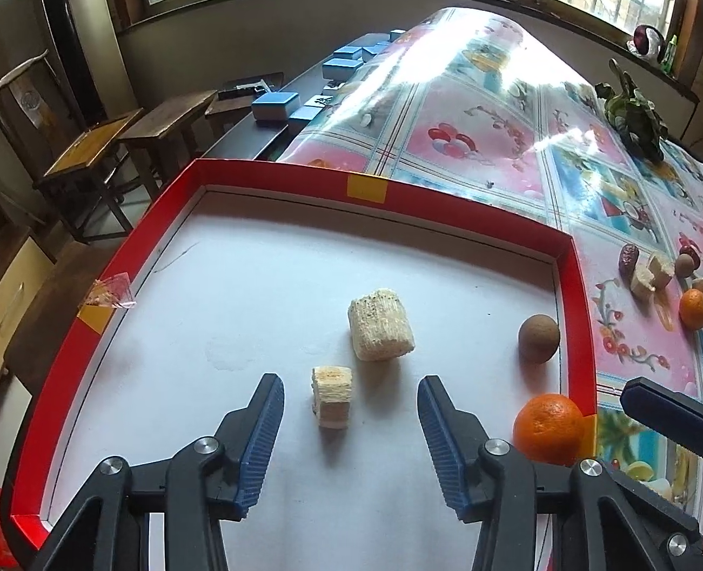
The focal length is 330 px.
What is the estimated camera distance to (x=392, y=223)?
21.0 cm

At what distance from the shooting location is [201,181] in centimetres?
21.8

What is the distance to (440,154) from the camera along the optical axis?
10.30 inches

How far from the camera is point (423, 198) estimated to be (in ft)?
0.638

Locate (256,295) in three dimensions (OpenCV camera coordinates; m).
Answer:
(-0.052, 0.005, 0.177)

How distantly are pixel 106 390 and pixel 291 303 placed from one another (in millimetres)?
118

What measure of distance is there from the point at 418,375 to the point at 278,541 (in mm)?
100

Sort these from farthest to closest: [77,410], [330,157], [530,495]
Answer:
[330,157], [77,410], [530,495]

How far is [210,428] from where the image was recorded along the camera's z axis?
0.440 ft

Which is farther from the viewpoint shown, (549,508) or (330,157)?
(330,157)

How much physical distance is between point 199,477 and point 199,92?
1457 millimetres

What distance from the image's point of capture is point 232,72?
1.226 metres

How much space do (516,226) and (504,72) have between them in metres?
0.284

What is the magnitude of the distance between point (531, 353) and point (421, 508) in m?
0.093

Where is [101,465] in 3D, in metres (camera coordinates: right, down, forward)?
(-0.066, 0.046, 0.059)

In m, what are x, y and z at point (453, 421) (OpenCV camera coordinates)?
(0.029, 0.039, 0.087)

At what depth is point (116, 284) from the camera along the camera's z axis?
14.8 centimetres

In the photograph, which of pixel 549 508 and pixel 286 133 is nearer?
pixel 549 508

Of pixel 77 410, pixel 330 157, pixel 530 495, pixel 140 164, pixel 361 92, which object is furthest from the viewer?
pixel 140 164

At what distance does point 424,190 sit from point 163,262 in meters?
0.168

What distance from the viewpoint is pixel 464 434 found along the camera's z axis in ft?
0.266

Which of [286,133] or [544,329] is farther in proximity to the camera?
[286,133]

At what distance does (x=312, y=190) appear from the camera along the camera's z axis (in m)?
0.211
